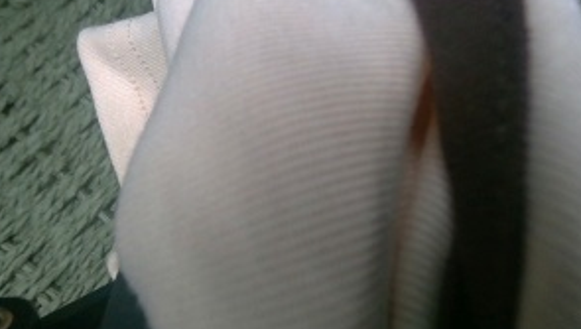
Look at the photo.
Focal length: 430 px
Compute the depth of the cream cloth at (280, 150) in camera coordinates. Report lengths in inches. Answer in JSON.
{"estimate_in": 2.1}
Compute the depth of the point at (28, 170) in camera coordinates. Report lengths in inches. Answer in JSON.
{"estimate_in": 5.3}
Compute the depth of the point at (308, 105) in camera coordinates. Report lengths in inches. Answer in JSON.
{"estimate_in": 2.1}
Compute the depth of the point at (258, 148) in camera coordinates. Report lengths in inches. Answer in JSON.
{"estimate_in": 2.1}
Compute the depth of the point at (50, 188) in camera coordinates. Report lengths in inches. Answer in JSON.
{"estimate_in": 5.2}
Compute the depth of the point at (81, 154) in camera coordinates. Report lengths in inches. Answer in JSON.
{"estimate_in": 5.3}
